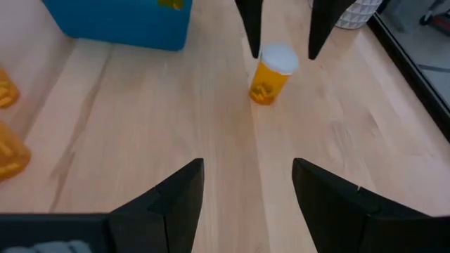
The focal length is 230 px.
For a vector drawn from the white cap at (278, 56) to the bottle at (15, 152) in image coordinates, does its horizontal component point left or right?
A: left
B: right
A
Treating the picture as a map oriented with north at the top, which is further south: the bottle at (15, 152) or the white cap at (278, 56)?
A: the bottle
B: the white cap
A
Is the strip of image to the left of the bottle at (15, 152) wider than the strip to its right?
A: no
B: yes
A
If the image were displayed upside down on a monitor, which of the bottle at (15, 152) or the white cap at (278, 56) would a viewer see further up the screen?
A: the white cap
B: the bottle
B
